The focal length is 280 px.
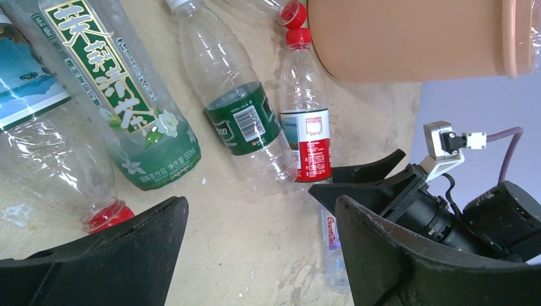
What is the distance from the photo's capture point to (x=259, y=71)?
0.348 meters

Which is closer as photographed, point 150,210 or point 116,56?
point 150,210

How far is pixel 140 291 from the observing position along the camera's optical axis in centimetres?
9.5

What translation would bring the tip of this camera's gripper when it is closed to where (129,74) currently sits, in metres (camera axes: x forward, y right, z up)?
(0.036, -0.091, 0.079)

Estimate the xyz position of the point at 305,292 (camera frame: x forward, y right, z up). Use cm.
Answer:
(45.8, 5.2, -22.8)

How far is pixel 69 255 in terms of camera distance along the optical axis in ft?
0.228

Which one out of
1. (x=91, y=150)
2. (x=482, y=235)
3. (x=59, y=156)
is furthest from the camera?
(x=482, y=235)

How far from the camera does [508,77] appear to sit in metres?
0.308

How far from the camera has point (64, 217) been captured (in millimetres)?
215

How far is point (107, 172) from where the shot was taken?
0.196 m

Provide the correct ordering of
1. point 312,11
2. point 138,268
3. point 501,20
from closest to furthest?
point 138,268, point 501,20, point 312,11

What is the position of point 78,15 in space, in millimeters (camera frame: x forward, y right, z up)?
(163, -117, 84)

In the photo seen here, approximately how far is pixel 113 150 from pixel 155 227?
12.1 cm

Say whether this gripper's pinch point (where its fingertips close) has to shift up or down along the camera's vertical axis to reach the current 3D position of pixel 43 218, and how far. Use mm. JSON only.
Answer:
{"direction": "down", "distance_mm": 24}

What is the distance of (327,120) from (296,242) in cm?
20.0

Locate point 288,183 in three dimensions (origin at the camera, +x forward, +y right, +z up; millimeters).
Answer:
(317, 16, -32)

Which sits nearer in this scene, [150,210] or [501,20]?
[150,210]

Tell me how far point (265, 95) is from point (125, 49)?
0.442 ft

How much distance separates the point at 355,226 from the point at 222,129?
0.634 ft

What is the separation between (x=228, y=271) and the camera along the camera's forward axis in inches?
13.31

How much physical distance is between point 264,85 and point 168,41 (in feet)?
0.427

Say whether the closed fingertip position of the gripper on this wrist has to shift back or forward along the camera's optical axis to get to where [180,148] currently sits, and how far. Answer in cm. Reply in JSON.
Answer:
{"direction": "forward", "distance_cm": 6.4}

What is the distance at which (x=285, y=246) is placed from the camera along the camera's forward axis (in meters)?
0.412

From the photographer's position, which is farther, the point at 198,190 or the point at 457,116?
the point at 457,116

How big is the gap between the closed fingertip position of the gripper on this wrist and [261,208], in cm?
22.7

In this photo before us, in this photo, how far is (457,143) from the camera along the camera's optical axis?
0.300 metres

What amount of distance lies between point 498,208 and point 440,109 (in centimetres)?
57.5
